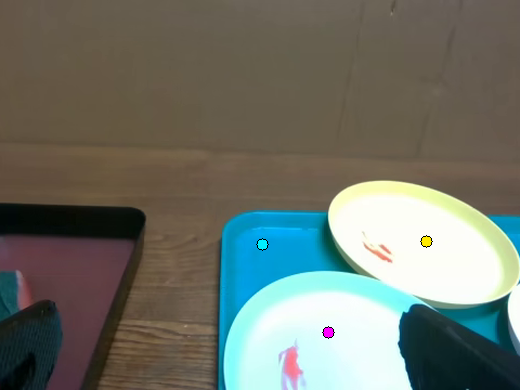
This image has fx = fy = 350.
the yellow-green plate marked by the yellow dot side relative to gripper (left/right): right
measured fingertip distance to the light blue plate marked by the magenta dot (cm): 22.7
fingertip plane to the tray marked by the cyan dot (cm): 25.8
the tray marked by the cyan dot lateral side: right
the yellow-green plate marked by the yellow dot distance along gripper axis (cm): 26.1
